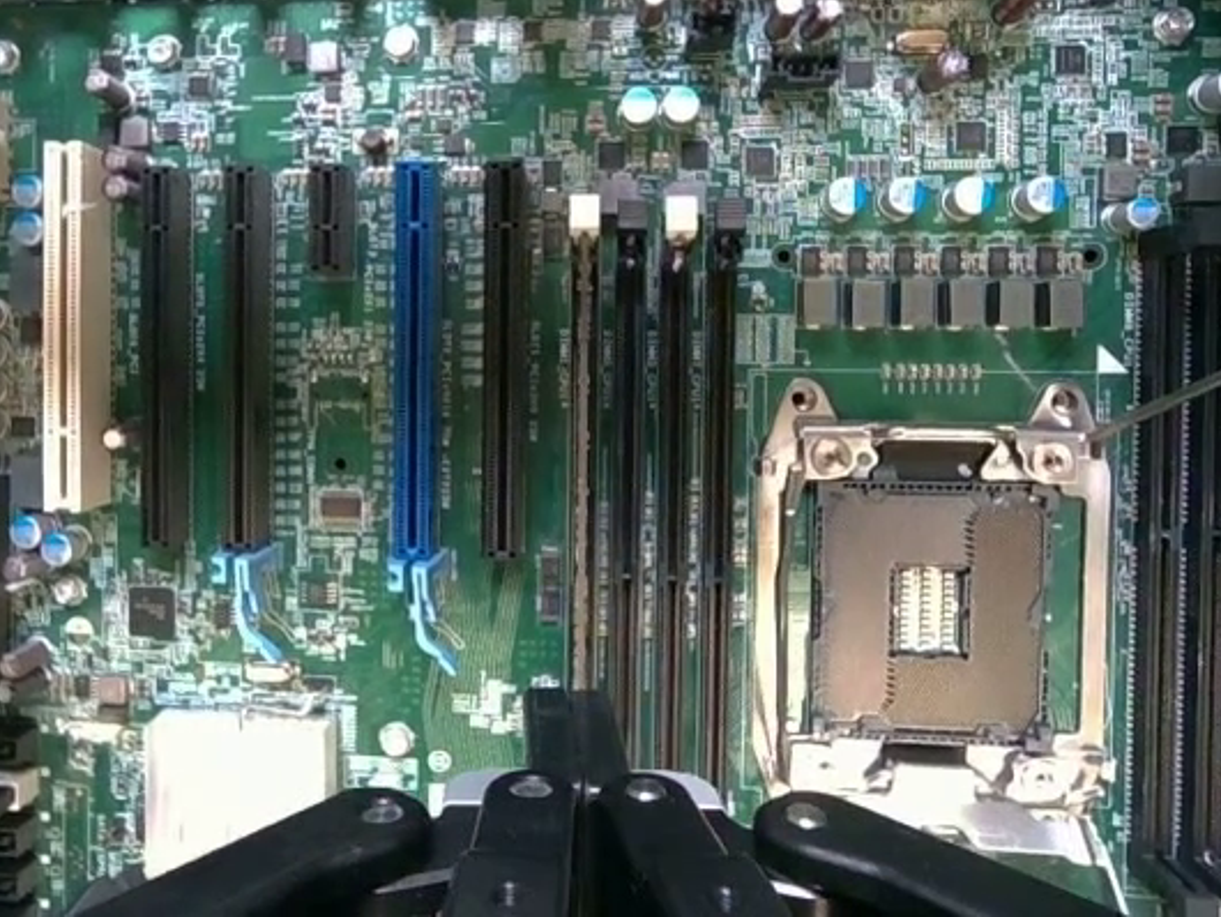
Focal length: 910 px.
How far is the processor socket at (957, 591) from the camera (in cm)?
20.0
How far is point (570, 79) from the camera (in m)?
0.211
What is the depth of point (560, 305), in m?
0.212
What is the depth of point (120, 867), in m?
0.226
